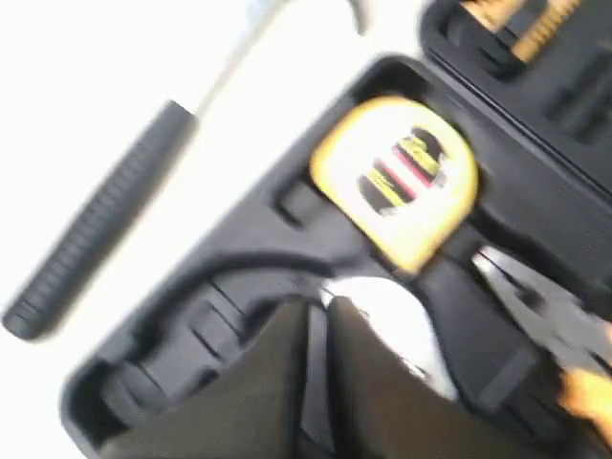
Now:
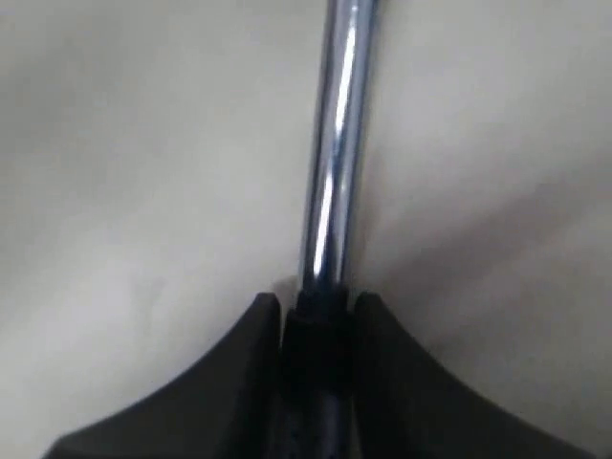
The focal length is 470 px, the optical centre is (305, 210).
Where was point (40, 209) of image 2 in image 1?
out of view
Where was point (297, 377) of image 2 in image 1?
on the gripper
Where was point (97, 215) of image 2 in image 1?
out of view
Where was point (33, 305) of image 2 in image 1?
out of view
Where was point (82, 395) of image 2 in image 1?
out of view
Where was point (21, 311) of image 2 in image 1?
out of view
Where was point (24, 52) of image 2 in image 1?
out of view
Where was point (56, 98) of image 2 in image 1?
out of view
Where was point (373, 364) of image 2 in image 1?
on the gripper
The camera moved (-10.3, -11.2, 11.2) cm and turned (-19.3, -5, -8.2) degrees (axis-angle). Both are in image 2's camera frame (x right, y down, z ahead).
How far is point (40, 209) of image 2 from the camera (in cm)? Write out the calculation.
In image 1: out of view, so can't triangulate
Depth by eye ≈ 14.5 cm
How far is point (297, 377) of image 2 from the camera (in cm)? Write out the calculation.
In image 1: it moves with the camera, so can't triangulate
Depth by eye ≈ 7.7 cm
